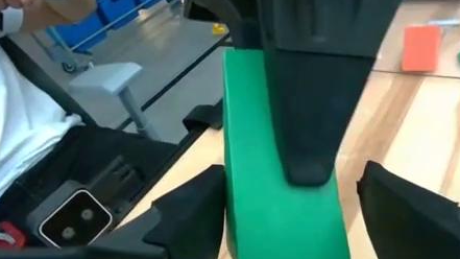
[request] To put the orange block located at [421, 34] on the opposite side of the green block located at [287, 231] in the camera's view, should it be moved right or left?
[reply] left
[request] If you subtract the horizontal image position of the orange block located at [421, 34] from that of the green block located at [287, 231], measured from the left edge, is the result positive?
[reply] no
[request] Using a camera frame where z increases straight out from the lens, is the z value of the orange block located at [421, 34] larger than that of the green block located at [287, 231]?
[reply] yes
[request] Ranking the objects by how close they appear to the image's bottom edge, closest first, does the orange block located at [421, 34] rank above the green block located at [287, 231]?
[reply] no
